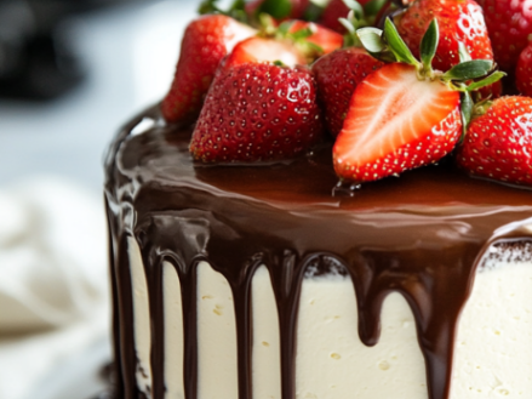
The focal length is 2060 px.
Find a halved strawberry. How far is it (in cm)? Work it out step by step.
Location: (406, 108)
Endpoints: (344, 177), (468, 58)
Size in pixels = √((468 − 344)² + (177 − 58)²) = 172 px
True size ≈ 4.9 cm
Distance from the camera = focal length × true size / size in pixels = 2060 × 4.9 / 172 = 58.7 cm
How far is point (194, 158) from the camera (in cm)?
61.1
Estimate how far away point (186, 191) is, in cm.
59.1
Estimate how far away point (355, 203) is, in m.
0.58
